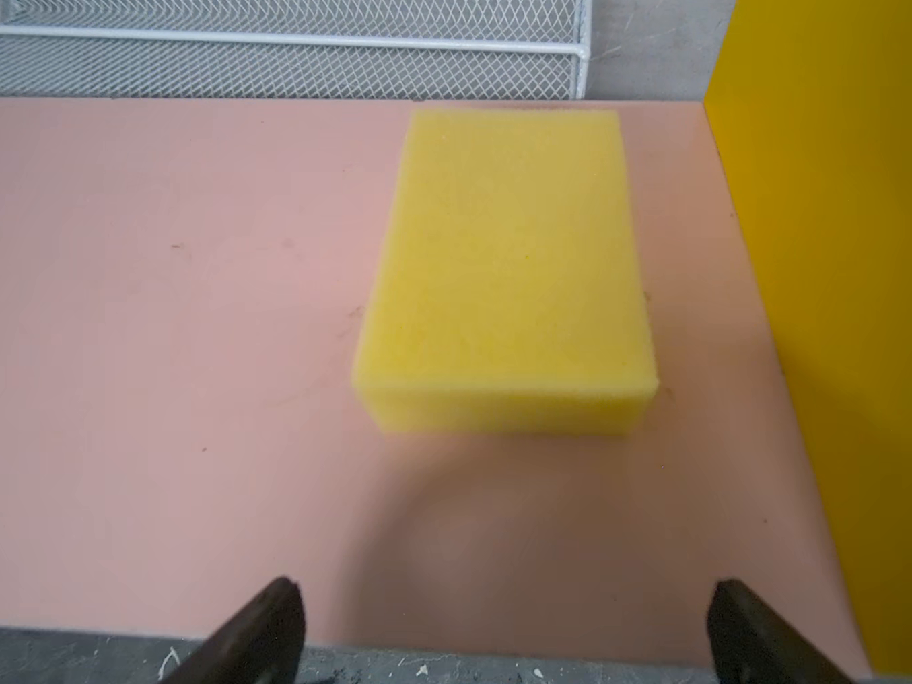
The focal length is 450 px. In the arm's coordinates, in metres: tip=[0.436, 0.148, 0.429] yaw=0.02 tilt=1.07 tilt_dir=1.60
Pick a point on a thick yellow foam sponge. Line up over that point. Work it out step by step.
Thick yellow foam sponge: pixel (506, 340)
Going straight down, the gripper lands at: (503, 605)
Error right in the picture ≈ 0.001 m
Error up in the picture ≈ 0.048 m
Picture right, in the arm's axes = (cos(yaw), sin(yaw)) = (cos(0.02), sin(0.02)) = (1.000, 0.020)
Picture up, in the arm's axes = (-sin(yaw), cos(yaw)) = (-0.020, 1.000)
Move = error right × picture right + error up × picture up = 0.001 × (1.000, 0.020) + 0.048 × (-0.020, 1.000) = (0.000, 0.048) m
Goal = tip + move = (0.436, 0.148) + (0.000, 0.048) = (0.436, 0.196) m
Distance to move = √(0.000² + 0.048²) = 0.048 m
Already lined up (within 0.02 m)? 0.048 ≥ 0.02, so no
